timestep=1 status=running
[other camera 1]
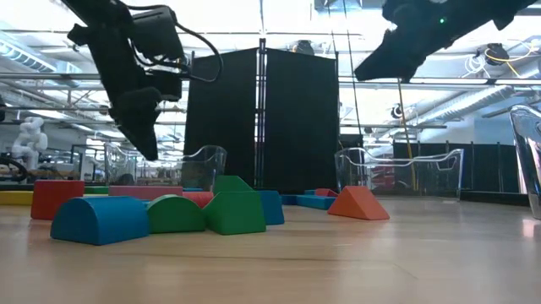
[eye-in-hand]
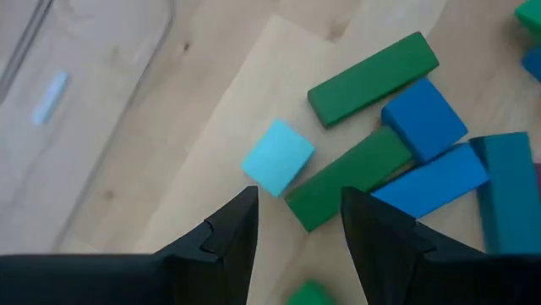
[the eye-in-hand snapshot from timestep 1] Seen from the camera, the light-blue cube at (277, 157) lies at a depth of 15.7 centimeters.
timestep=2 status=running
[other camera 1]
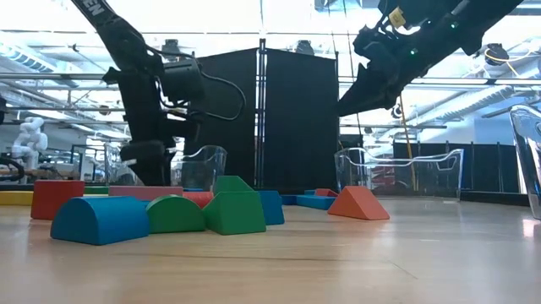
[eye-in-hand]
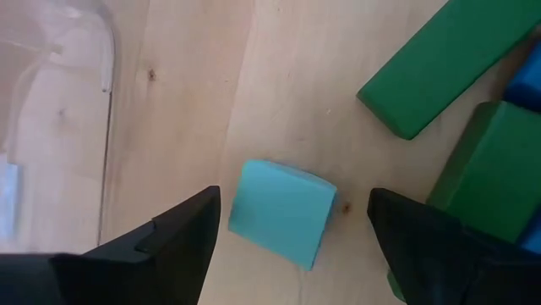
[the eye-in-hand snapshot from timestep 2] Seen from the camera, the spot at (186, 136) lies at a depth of 12.0 centimeters.
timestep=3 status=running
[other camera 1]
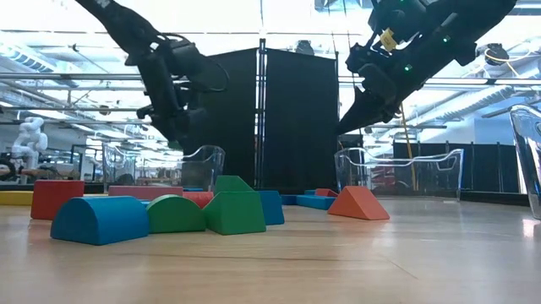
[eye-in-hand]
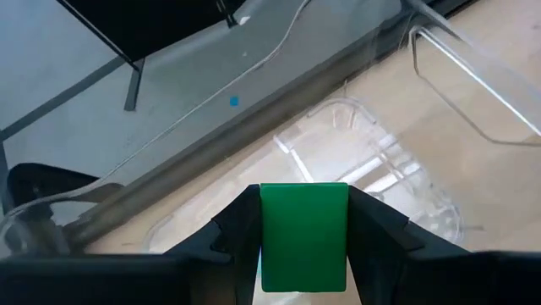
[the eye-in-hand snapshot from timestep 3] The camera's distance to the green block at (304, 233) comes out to 9.1 centimeters.
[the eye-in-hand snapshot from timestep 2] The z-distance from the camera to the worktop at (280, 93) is 11.1 centimeters.
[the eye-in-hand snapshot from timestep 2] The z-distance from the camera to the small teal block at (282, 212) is 9.6 centimeters.
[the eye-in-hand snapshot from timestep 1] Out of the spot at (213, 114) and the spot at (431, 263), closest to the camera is the spot at (431, 263).
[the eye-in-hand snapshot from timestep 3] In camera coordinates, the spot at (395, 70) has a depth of 23.1 centimeters.
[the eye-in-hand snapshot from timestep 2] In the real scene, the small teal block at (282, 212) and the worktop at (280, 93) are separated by 4.7 centimeters, point to point.
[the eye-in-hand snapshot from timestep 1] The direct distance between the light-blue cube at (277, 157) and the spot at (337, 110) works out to 4.5 centimeters.
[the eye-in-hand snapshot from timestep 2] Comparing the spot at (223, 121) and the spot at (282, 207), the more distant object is the spot at (223, 121).
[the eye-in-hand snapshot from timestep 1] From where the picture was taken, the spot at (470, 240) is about 16.3 centimeters away.
